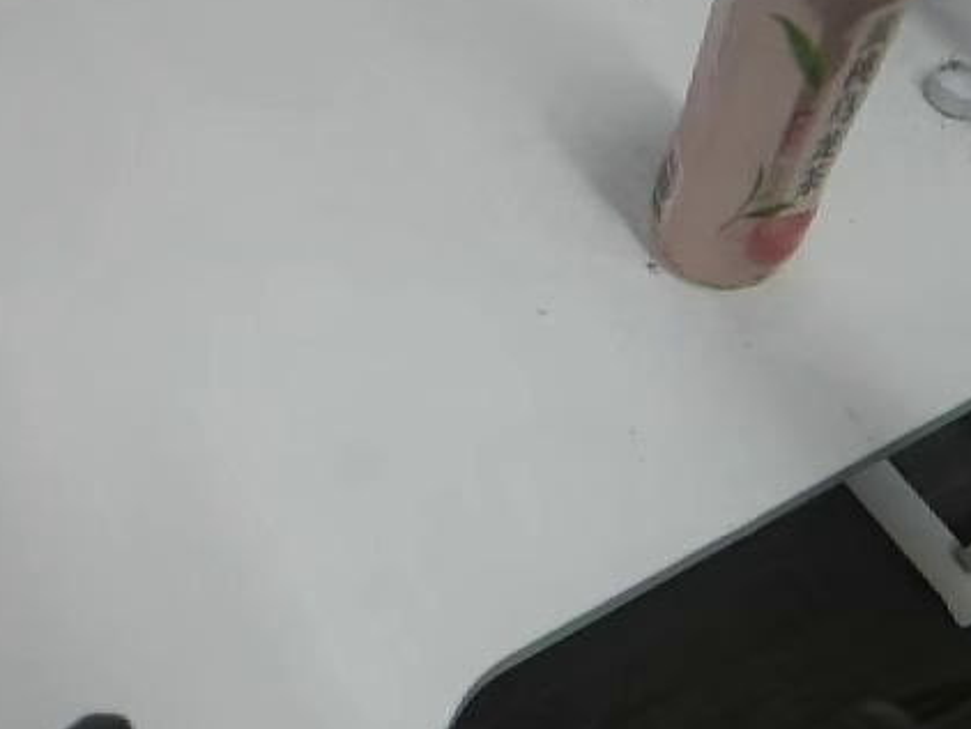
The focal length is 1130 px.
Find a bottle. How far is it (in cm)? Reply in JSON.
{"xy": [801, 21], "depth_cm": 31.0}
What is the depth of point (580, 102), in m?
0.43
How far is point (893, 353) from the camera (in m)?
0.38
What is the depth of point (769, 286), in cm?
39.2
